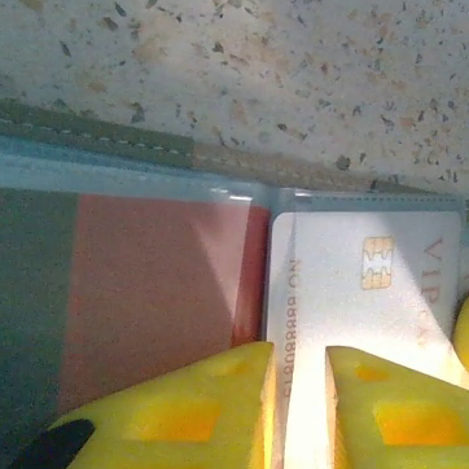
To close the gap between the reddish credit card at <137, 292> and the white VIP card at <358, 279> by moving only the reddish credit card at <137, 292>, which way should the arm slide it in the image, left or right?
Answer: right
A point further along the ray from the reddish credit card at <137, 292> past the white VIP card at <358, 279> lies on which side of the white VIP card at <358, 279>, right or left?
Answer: right
